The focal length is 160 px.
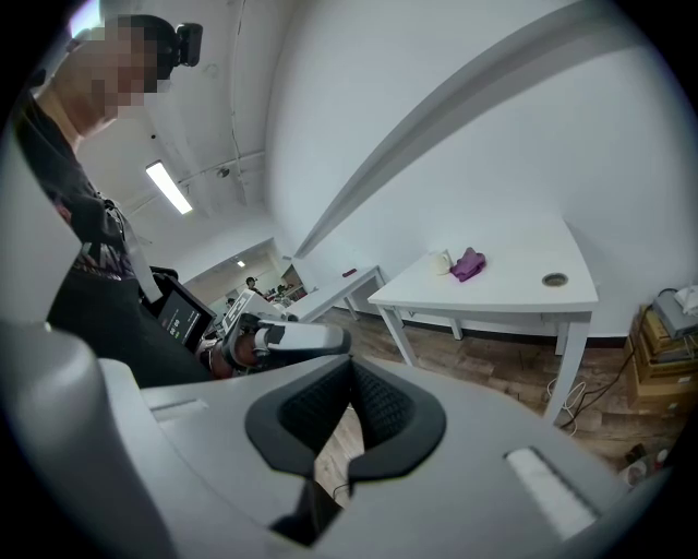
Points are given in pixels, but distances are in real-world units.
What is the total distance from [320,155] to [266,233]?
2709mm

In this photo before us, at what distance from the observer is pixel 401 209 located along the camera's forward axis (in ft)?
3.46

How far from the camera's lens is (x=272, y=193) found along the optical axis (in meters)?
2.63

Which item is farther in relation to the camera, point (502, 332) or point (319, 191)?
point (319, 191)

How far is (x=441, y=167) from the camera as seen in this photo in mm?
712

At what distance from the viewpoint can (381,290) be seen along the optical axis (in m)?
0.81

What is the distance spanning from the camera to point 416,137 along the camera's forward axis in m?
0.71

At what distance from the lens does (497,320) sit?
33.1 cm

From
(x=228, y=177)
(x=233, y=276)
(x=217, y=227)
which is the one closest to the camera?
(x=228, y=177)

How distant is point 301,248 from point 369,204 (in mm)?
1899

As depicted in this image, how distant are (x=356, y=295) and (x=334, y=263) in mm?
548

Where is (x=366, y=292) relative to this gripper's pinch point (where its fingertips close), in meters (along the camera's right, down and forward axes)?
(0.178, 0.138, 1.842)

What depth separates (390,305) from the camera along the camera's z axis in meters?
0.68

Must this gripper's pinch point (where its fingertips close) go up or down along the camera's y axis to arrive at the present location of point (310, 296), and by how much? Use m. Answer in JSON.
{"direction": "down", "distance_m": 0.183}

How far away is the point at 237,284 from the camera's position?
12.573 ft

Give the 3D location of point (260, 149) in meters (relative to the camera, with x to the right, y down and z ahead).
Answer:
(-1.406, -1.929, 1.934)

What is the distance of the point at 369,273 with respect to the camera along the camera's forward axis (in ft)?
5.00

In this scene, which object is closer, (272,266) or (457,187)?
(457,187)

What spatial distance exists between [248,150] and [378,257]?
246.0 cm

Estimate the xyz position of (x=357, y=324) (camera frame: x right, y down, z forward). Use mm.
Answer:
(63, 693, 2281)

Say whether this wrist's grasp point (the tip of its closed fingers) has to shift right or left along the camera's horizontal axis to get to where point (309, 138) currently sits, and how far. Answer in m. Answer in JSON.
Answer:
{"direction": "left", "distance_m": 0.375}

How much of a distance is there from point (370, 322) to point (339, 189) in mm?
1640

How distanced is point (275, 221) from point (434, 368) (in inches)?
146.53

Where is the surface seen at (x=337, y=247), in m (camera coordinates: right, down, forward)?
(-0.190, -0.360, 2.032)

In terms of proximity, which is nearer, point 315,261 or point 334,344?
point 334,344

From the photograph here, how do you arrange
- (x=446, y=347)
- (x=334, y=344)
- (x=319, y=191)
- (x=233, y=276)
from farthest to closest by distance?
(x=233, y=276) → (x=319, y=191) → (x=446, y=347) → (x=334, y=344)

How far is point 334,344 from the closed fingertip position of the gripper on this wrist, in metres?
0.03
